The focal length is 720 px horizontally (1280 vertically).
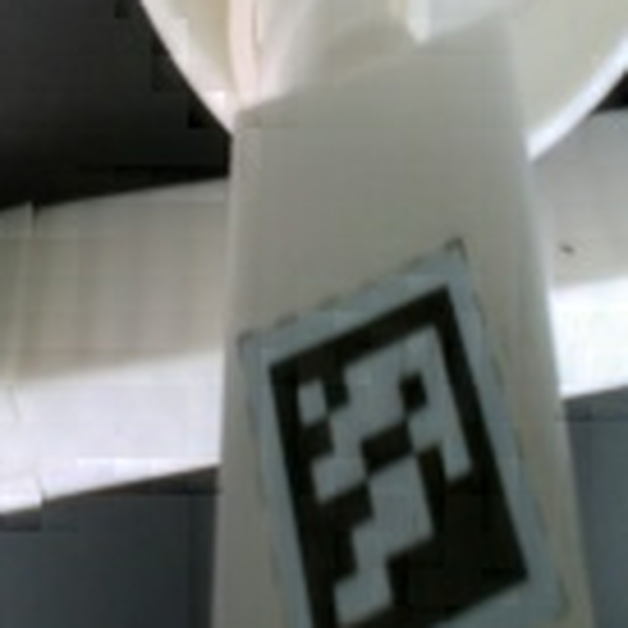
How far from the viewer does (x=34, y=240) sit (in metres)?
0.160

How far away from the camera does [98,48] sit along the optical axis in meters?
0.150

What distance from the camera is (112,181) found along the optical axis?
164 mm

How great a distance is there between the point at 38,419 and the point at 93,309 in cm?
1.6

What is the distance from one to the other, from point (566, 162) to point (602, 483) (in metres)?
0.094

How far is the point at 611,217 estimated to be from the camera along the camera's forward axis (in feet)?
0.502

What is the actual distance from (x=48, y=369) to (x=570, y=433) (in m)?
0.151

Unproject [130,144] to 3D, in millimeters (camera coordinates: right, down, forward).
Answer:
(-40, -21, 160)

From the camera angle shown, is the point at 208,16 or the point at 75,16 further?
the point at 75,16

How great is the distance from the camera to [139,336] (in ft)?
0.484

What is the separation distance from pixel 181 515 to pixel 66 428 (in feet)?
0.236

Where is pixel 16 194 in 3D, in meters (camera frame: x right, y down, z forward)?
(-0.065, -0.015, 0.163)

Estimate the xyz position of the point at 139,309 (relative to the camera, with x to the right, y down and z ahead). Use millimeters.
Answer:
(-36, -1, 151)

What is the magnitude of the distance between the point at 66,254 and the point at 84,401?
0.072 feet

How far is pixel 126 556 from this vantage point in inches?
8.76

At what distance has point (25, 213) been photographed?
0.163 m

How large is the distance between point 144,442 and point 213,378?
18mm

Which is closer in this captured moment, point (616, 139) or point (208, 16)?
point (208, 16)

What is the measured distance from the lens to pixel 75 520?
0.213m

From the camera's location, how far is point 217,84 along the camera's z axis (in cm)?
11.9
